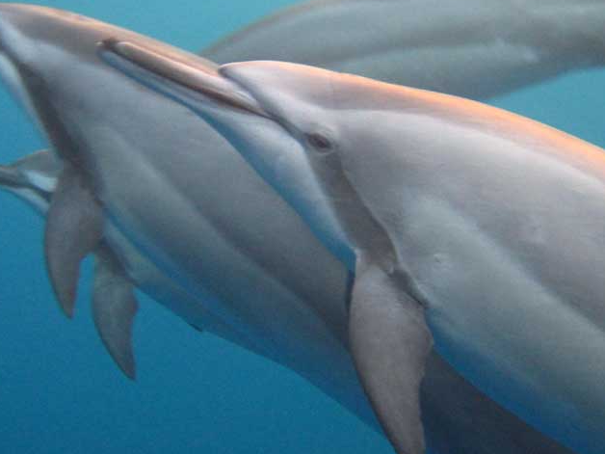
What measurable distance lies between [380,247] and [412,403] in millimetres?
352

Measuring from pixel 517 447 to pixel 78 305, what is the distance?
6.18m

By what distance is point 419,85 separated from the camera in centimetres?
408

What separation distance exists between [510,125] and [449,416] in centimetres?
96

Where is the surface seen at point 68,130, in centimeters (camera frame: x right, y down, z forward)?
(-79, -32, 246)

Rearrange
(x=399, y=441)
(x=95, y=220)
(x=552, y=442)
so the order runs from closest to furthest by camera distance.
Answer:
1. (x=399, y=441)
2. (x=552, y=442)
3. (x=95, y=220)

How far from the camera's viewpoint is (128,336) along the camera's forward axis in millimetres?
3361

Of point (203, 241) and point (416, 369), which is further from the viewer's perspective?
point (203, 241)

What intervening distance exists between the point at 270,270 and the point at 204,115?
727mm

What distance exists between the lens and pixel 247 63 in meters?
1.84

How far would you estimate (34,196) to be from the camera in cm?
345

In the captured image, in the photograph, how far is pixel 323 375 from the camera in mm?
2550

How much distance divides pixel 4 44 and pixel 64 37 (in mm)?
232

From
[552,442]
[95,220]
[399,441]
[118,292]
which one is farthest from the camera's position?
[118,292]

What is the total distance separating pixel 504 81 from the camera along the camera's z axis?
4.13 metres

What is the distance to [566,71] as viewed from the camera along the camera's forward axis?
13.6 feet

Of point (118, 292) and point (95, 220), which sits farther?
point (118, 292)

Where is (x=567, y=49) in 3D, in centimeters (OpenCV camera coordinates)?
(145, -97, 402)

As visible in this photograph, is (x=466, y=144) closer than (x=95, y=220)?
Yes

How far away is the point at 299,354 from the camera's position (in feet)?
8.34

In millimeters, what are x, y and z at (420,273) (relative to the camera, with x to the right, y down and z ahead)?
(261, 103, 1631)

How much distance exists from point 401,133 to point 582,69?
292cm

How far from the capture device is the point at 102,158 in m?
2.45
